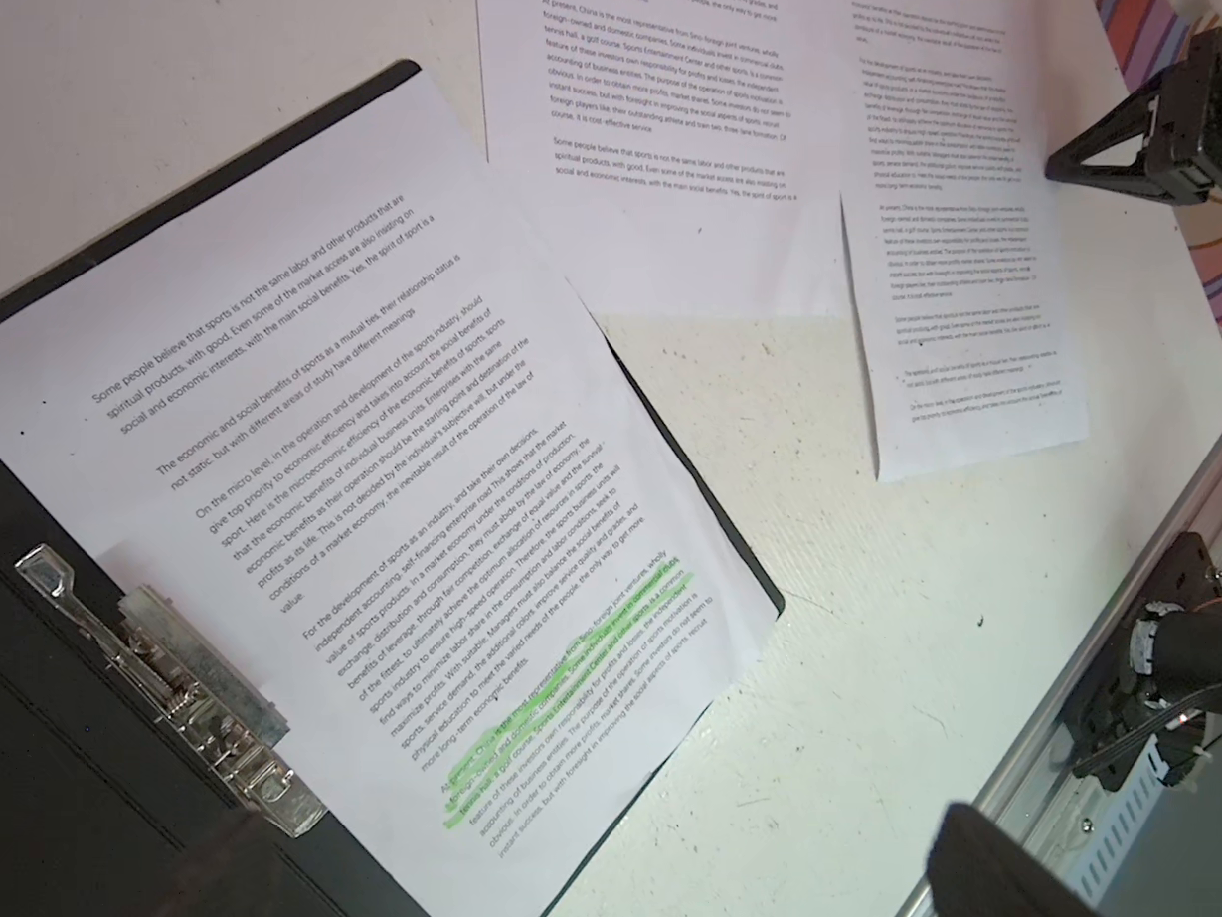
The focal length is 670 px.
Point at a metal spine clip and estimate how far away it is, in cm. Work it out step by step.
Location: (218, 714)
Endpoints: (43, 544), (320, 817)
Span in the image = √((320 − 43)² + (817 − 544)²) = 389 px
Real span ≈ 13.4 cm
Depth = focal length × real span ÷ span in the image = 670 × 13.4 ÷ 389 = 23.1 cm
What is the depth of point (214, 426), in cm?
25.1
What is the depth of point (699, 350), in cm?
34.5
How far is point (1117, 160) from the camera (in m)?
0.454
